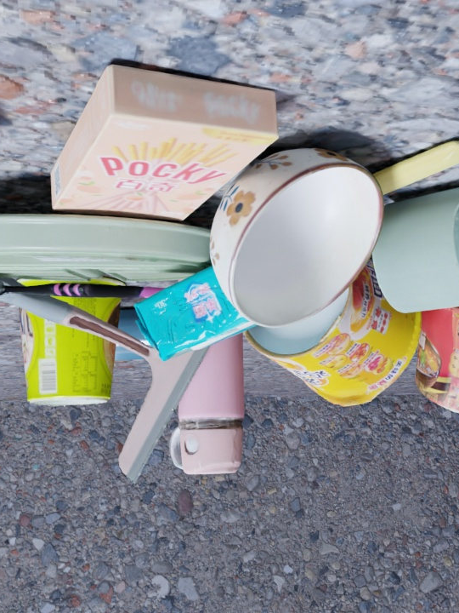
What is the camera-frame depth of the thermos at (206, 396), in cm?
78.9
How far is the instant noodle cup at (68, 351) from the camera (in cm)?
79.8
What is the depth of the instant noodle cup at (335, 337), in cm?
66.7
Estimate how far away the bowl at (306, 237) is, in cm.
47.8
